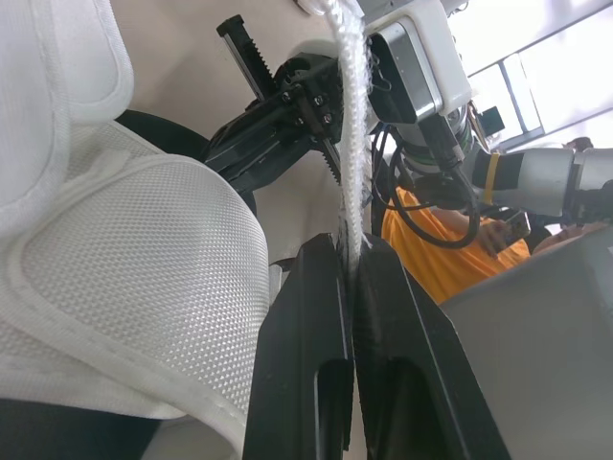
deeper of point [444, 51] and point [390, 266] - Point [444, 51].
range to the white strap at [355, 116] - 73 mm.
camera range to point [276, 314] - 65 mm.
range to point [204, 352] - 104 mm.
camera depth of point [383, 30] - 146 mm.
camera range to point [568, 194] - 321 mm.
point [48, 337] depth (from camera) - 86 mm.
